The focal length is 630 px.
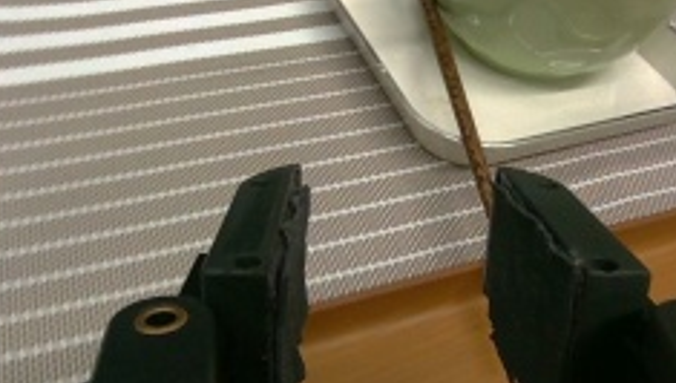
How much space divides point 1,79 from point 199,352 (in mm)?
235

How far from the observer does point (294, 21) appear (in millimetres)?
304

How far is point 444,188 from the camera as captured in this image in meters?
0.24

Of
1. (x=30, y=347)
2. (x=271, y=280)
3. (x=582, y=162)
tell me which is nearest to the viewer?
(x=271, y=280)

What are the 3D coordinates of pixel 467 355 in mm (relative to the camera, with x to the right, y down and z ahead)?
(39, 50, 189)

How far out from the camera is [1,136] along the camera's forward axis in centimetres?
23.6

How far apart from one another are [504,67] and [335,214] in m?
0.11

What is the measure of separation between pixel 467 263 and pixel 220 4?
0.19 metres

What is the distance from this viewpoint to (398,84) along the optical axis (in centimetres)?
24.9

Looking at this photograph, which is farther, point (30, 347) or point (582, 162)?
point (582, 162)

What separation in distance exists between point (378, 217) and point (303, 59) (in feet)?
0.32

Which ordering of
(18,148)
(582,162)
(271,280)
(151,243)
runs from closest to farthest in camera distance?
(271,280), (151,243), (18,148), (582,162)

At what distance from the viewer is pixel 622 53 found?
258mm

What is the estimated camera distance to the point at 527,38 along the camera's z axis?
0.25 m

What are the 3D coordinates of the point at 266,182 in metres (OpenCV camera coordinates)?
(-0.012, -0.001, 0.101)

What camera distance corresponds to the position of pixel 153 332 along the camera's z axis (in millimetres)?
72

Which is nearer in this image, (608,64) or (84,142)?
(84,142)

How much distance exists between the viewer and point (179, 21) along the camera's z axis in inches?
11.64

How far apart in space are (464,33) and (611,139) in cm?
7.8

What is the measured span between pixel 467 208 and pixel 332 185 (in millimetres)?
51

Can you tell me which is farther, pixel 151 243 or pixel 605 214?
pixel 605 214

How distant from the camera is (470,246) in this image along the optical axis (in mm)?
221

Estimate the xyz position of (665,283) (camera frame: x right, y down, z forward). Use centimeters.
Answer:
(11.3, 3.2, 21.3)
